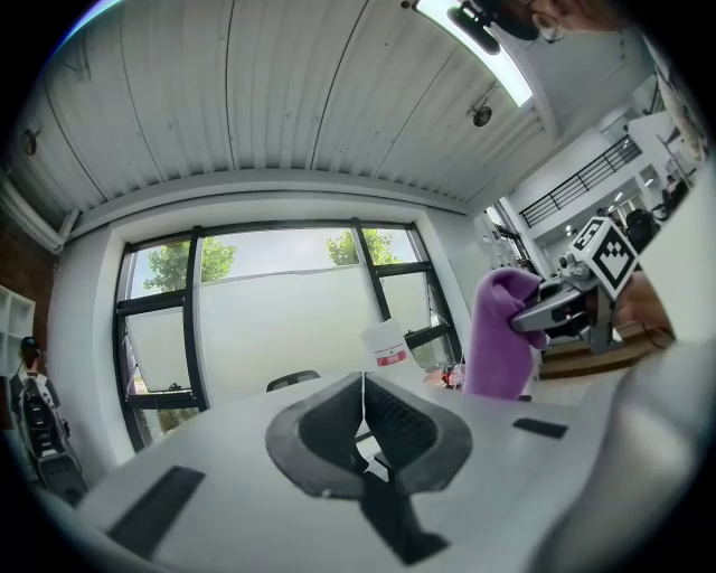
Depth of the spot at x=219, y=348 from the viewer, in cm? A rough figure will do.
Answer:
110
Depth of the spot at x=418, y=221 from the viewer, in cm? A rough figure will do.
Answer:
216
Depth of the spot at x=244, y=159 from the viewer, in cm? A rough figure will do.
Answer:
111
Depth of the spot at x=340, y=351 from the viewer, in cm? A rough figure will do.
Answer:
145
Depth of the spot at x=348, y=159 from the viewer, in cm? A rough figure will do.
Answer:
145
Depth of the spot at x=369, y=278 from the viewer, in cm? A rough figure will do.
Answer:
170
